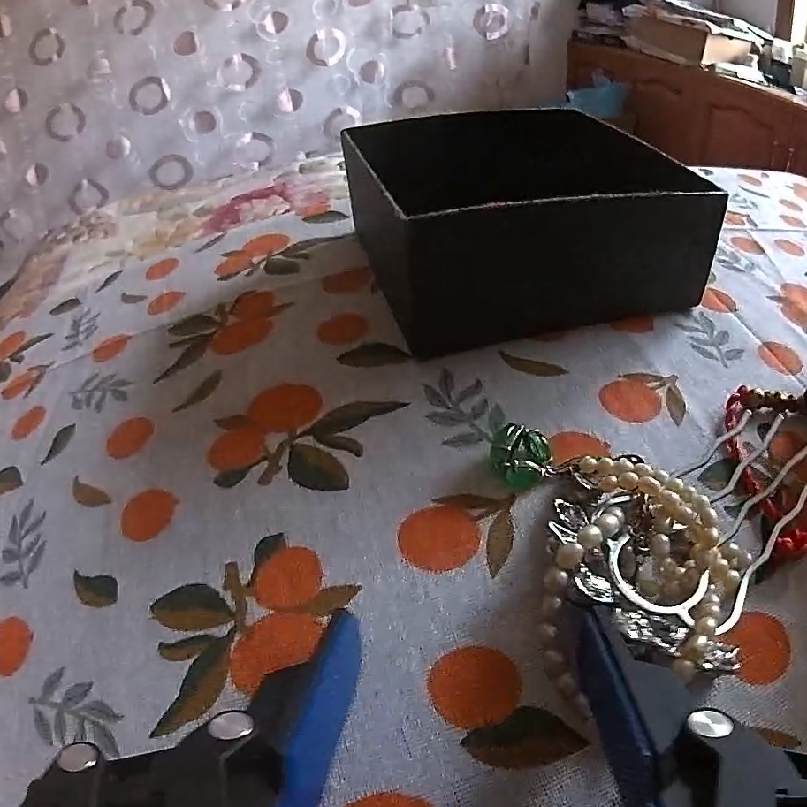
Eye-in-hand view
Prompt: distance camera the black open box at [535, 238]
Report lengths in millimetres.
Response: 161 millimetres.

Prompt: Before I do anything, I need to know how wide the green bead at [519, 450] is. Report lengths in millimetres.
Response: 18 millimetres

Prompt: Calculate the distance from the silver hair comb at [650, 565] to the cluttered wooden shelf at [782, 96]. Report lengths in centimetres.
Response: About 158.7 centimetres.

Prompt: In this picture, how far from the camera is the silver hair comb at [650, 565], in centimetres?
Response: 12.3 centimetres or so.

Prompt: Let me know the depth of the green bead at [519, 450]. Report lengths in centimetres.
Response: The camera is 15.5 centimetres from the green bead at [519, 450].

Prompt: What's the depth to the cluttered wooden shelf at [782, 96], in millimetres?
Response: Roughly 998 millimetres.

